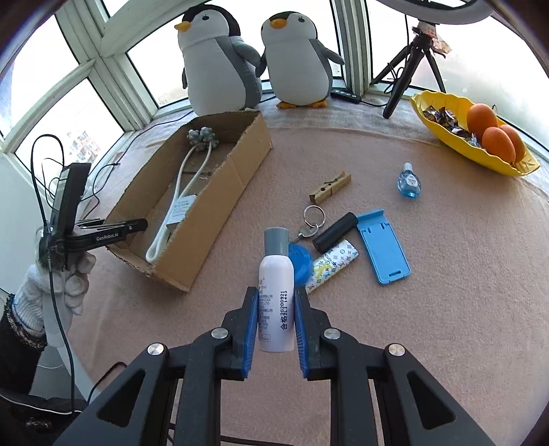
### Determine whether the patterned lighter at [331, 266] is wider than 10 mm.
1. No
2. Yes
2

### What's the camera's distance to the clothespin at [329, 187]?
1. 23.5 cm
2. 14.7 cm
1

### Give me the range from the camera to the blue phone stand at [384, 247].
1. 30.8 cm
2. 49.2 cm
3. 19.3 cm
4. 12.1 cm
3

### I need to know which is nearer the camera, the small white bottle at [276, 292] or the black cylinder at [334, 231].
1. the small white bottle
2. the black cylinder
1

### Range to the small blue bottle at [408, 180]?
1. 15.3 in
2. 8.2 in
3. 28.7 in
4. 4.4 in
2

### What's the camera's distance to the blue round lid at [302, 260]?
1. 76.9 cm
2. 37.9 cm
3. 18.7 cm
3

